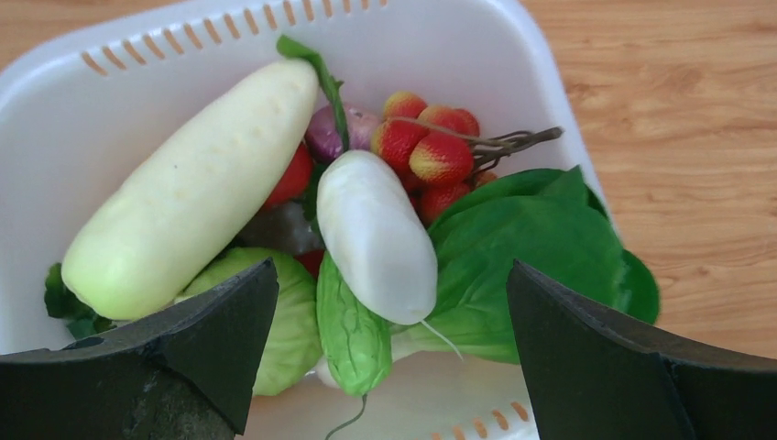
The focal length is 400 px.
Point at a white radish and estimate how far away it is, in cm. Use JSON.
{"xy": [192, 194], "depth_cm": 22.4}
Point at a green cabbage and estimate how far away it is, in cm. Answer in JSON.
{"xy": [292, 348], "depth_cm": 24.0}
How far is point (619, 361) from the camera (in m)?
0.076
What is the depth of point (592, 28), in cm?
40.3
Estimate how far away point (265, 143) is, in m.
0.241
